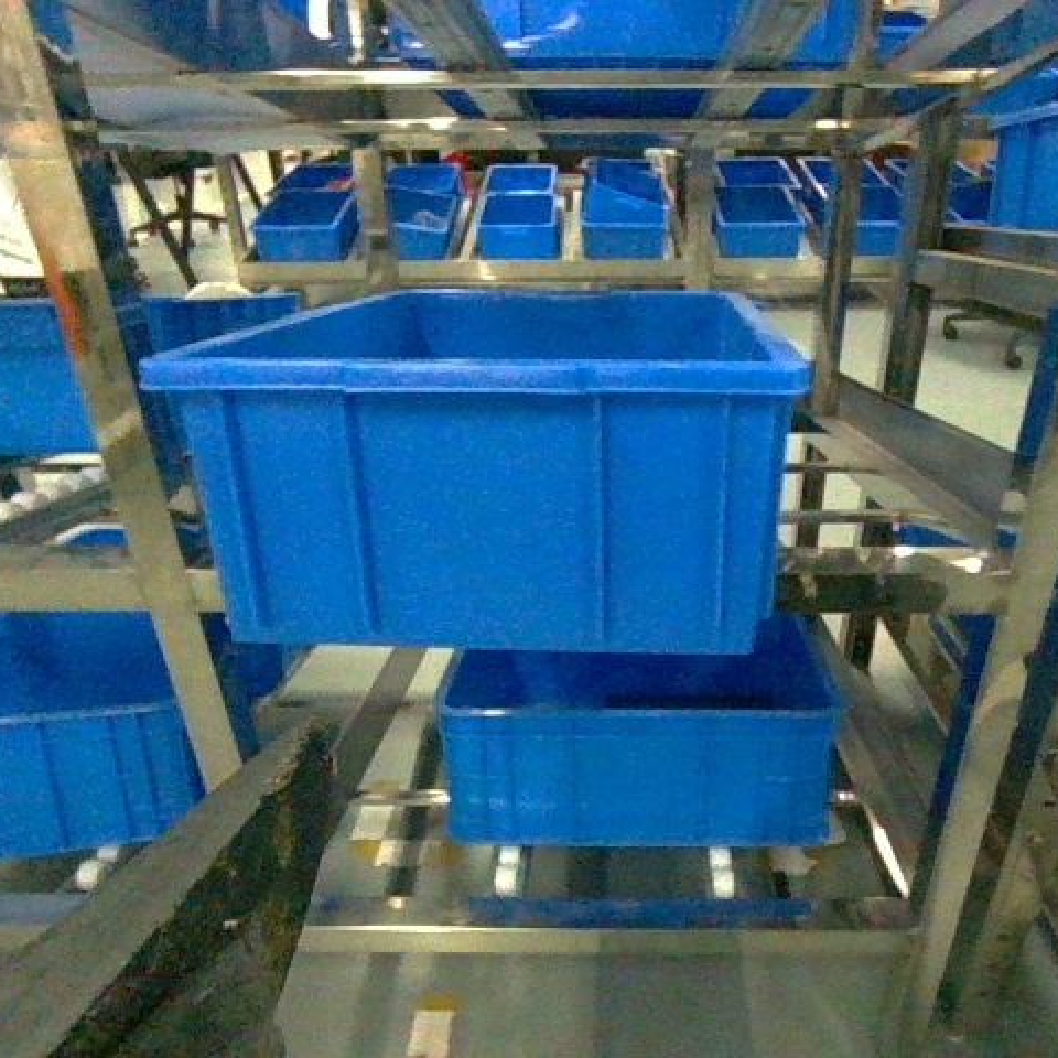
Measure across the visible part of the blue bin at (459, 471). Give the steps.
Real span ≈ 32.1 cm
Endpoints: (197, 471), (781, 471)
Span in pixels = 781 - 197 = 584 px
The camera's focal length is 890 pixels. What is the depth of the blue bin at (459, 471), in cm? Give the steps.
Depth = focal length · real span / span in pixels = 890 · 32.1 / 584 = 48.9 cm
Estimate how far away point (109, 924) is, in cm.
6.8
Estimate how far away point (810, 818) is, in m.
0.95
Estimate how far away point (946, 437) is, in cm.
90.2
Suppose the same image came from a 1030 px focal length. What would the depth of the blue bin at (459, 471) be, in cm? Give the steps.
Depth = focal length · real span / span in pixels = 1030 · 32.1 / 584 = 56.6 cm
